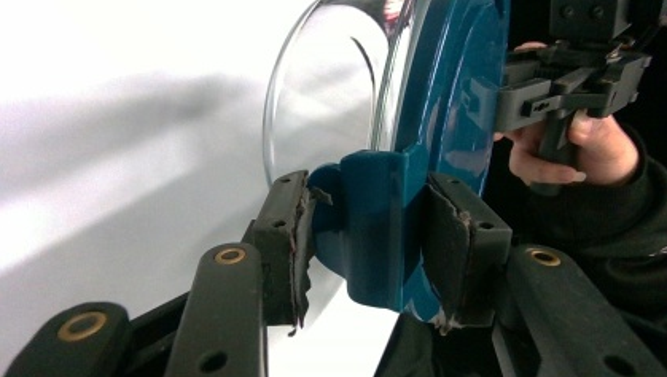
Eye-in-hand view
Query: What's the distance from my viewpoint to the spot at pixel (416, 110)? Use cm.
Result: Approximately 9.5 cm.
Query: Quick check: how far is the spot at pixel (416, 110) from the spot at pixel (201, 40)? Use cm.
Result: It's about 19.4 cm.
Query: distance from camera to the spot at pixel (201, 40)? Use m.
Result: That's 0.232 m.
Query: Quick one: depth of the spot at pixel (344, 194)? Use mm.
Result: That's 100 mm.
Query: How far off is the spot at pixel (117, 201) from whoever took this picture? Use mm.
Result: Close to 157 mm.
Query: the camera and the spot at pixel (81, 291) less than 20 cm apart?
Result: Yes.
